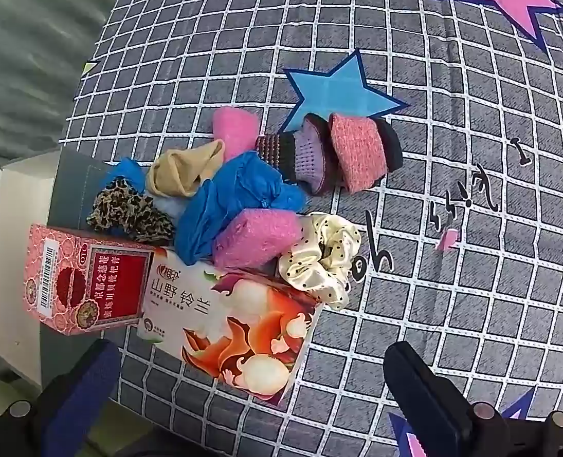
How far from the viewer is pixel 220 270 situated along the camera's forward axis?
25.0 centimetres

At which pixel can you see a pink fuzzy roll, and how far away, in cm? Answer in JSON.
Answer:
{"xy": [257, 236], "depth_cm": 22.6}

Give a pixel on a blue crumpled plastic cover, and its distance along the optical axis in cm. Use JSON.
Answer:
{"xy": [232, 203], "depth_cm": 24.1}

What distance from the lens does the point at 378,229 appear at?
0.279m

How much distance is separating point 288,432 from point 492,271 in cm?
24.8

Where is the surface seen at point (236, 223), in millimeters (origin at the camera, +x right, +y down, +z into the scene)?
(-32, -4, 226)

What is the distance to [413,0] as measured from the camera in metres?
0.288

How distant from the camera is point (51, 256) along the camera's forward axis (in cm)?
19.4

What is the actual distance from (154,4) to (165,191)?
1.228 ft

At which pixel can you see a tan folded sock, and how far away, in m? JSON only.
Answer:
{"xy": [183, 172], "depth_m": 0.262}

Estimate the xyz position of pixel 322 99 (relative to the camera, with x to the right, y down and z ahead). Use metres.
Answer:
(0.045, -0.134, 0.309)

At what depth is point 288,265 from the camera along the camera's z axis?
0.243 m

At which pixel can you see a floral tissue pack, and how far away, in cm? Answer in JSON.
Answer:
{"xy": [237, 326], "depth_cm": 23.5}

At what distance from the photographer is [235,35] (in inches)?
13.48

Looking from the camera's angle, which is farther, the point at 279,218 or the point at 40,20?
the point at 40,20

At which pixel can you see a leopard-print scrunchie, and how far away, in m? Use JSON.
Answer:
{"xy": [129, 208], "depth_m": 0.261}

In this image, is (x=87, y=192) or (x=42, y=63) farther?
(x=42, y=63)

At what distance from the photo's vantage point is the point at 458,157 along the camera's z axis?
266mm

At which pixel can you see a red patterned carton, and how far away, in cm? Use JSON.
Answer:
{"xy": [83, 285], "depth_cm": 19.8}

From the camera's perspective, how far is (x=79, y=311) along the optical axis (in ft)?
0.644

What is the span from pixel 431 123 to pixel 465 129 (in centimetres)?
3.6

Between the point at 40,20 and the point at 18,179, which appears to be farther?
the point at 40,20

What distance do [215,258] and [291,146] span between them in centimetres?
11.4
